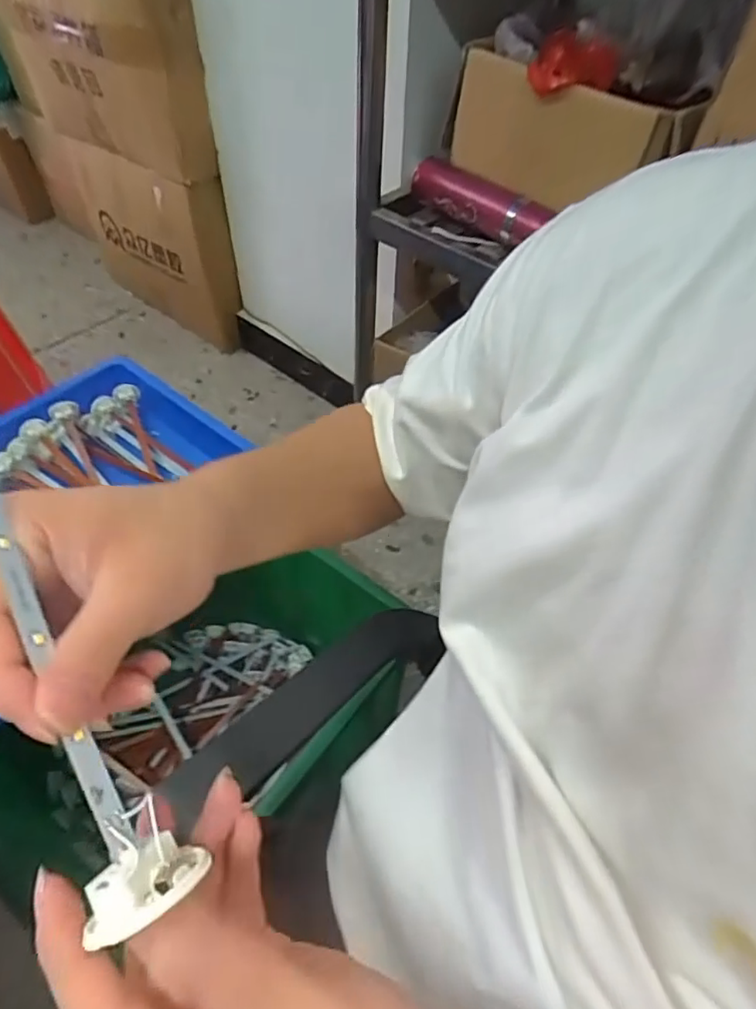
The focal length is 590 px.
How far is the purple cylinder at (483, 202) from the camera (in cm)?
83.1
